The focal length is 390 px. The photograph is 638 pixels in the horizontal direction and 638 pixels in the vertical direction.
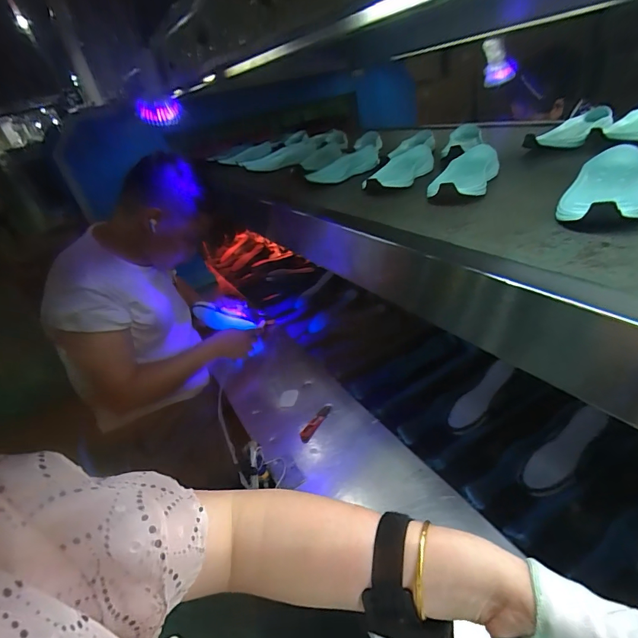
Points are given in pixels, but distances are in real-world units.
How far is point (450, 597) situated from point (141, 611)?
184 mm

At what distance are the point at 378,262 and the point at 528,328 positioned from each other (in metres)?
0.222

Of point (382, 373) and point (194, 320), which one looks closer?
point (382, 373)

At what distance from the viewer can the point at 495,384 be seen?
0.790 meters

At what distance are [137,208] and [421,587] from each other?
3.247 ft

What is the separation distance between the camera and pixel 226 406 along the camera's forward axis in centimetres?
98.0

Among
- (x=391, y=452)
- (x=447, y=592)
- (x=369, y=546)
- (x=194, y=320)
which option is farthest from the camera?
(x=194, y=320)

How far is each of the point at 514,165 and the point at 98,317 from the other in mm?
907

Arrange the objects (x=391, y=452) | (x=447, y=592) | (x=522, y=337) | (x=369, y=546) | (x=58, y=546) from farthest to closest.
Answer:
(x=391, y=452) > (x=522, y=337) > (x=369, y=546) > (x=447, y=592) > (x=58, y=546)

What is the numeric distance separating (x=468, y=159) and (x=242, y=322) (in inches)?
30.27

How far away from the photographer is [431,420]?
0.820 meters

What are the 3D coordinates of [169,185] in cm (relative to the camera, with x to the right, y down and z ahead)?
(-32.3, -28.9, 90.0)

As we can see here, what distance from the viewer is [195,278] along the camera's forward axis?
162.7 cm

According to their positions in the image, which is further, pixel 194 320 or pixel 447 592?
pixel 194 320

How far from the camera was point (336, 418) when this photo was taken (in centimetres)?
83.0

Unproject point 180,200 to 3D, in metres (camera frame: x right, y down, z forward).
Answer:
(-0.312, -0.267, 0.934)

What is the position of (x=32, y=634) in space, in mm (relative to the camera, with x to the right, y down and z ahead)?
(-107, 119, 147)

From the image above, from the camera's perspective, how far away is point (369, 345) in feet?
3.556

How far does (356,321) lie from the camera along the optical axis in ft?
3.789

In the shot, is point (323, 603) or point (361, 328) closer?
point (323, 603)

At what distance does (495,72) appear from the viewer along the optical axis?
1.268m

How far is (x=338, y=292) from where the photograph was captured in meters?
1.333

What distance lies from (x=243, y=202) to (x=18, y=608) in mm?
898
